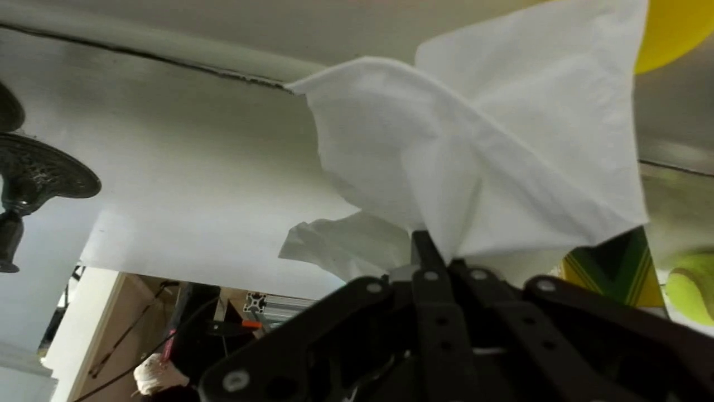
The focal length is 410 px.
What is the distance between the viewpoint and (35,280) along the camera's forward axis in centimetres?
47.6

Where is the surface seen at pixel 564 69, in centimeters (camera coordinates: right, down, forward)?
(7.0, -4.5, 13.9)

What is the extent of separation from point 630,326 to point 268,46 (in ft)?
0.65

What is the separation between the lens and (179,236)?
1.484 ft

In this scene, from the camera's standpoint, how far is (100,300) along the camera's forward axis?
9.256 ft

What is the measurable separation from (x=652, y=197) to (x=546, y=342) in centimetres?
26.4

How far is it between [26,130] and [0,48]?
0.296 feet

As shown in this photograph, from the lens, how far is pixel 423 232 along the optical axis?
16.3 cm

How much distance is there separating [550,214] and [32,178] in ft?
1.25

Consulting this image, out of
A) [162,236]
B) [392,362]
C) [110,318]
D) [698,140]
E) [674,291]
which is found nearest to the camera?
[392,362]

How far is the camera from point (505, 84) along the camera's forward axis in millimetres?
145

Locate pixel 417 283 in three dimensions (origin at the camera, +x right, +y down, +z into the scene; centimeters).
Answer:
(1.8, 2.4, 12.5)

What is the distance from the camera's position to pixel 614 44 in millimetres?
137

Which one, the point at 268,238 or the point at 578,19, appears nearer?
the point at 578,19

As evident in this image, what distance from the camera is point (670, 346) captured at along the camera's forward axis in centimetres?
9.4

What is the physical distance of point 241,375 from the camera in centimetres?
8.7

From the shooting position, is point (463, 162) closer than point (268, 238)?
Yes
